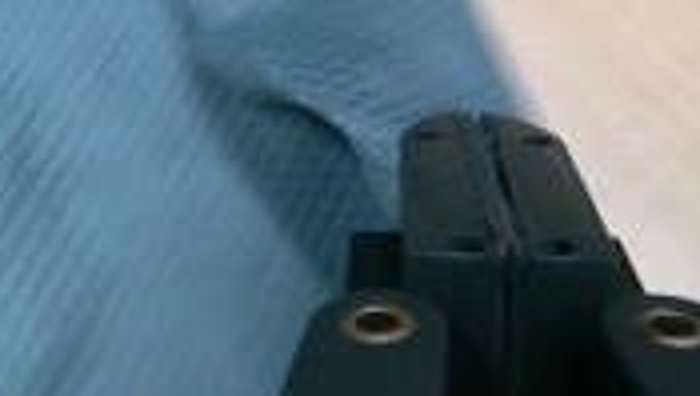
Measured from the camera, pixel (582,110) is 0.14 m away.
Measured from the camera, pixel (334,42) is 0.12 m away.
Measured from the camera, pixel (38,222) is 0.13 m away.
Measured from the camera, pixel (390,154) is 0.11 m away.
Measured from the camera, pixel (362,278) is 0.09 m away.
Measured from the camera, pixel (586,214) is 0.09 m away.
